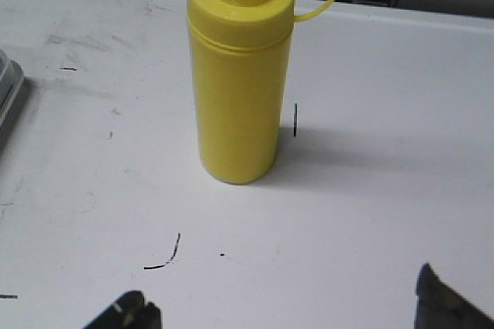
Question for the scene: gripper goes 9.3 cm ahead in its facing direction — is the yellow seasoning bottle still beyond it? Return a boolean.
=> true
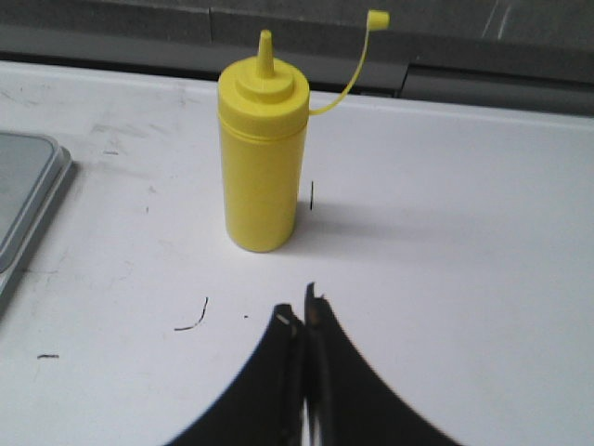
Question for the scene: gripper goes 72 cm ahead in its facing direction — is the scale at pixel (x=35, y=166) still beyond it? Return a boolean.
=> false
